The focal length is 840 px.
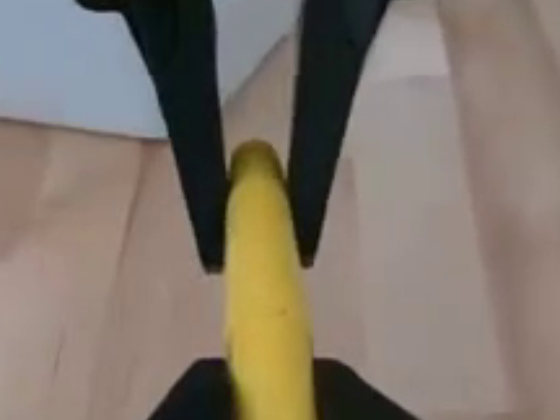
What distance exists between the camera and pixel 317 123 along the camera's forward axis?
5.70 inches

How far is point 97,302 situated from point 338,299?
89 millimetres

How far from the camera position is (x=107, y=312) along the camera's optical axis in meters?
0.301

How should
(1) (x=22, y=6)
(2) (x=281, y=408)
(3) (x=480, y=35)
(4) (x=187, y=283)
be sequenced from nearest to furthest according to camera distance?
(2) (x=281, y=408), (4) (x=187, y=283), (1) (x=22, y=6), (3) (x=480, y=35)

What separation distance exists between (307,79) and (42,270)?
208mm

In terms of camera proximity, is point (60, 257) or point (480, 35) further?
point (480, 35)

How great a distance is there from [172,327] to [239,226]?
168 mm

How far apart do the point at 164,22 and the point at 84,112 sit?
0.250 m

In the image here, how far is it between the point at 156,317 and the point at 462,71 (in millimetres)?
190

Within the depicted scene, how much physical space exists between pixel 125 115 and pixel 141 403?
0.154 meters

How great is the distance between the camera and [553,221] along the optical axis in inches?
12.22

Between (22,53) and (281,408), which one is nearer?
(281,408)

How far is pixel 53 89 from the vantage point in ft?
1.257

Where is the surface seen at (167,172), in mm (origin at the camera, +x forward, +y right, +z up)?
(365, -50, 16)

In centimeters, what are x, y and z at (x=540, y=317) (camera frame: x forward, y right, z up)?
(27.6, 8.2, -3.5)

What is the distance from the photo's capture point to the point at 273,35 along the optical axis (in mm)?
425

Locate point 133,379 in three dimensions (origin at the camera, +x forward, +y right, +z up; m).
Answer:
(0.275, -0.049, -0.057)

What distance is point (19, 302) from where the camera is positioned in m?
0.312

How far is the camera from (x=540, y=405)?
0.818 ft

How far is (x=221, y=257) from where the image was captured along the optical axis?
14.4 centimetres

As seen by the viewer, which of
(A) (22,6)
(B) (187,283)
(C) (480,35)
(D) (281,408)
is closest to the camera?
(D) (281,408)

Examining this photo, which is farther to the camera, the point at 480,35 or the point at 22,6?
the point at 480,35

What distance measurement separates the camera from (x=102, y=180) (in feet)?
1.202
